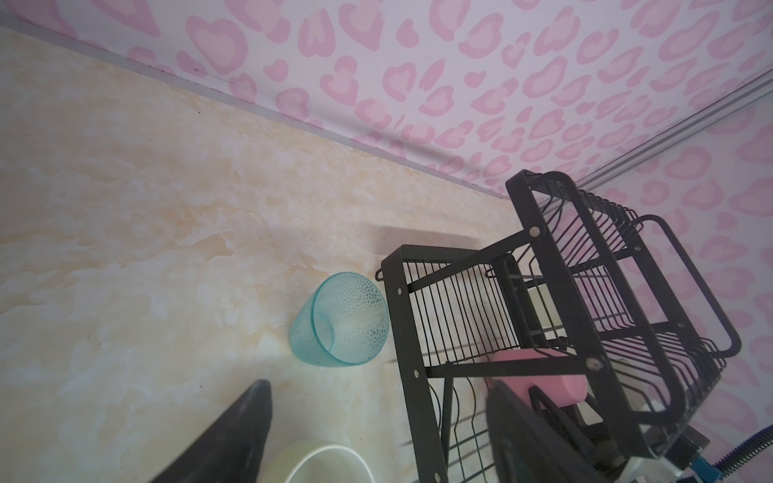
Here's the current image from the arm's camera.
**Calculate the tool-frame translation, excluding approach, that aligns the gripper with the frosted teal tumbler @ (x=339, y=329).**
It's 4.3 cm to the left and 15.6 cm down in the gripper's frame.

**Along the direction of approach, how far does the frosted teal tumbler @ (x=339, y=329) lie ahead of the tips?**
I'd say 19.6 cm.

